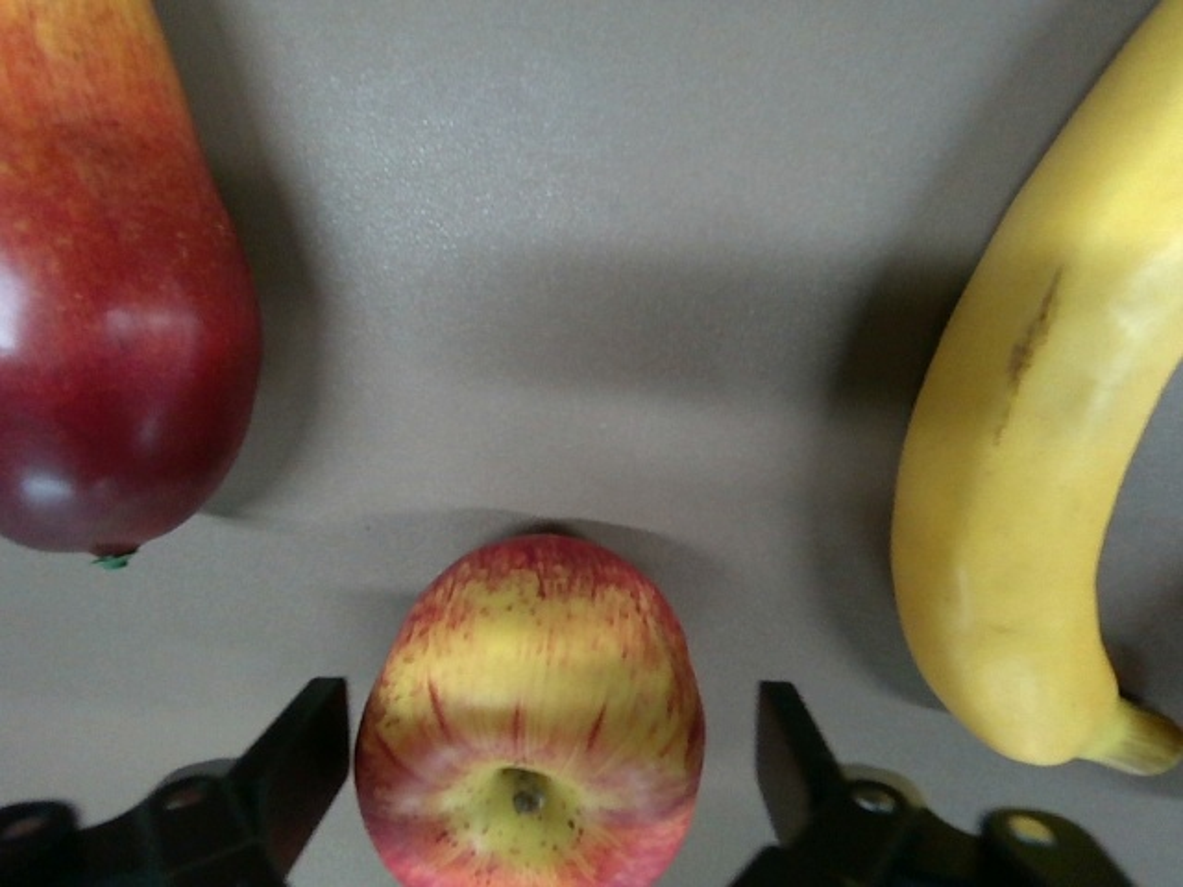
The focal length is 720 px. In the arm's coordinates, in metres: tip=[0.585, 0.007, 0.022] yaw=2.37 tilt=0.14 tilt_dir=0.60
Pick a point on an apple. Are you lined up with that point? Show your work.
Apple: at (529, 719)
Spot straight below the gripper: (552, 722)
Offset right in the picture ≈ 0.000 m
Offset up in the picture ≈ 0.024 m
Picture right, in the arm's axes = (cos(yaw), sin(yaw)) = (cos(2.37), sin(2.37)) = (-0.717, 0.697)
Picture up, in the arm's axes = (-sin(yaw), cos(yaw)) = (-0.697, -0.717)
Move = offset right × picture right + offset up × picture up = 0.000 × (-0.717, 0.697) + 0.024 × (-0.697, -0.717) = (-0.017, -0.017) m
Target = tip + move = (0.585, 0.007) + (-0.017, -0.017) = (0.568, -0.010) m
Distance to move = √((-0.017)² + (-0.017)²) = 0.024 m
Lined up (within 0.02 m)? 0.024 ≥ 0.02, so no
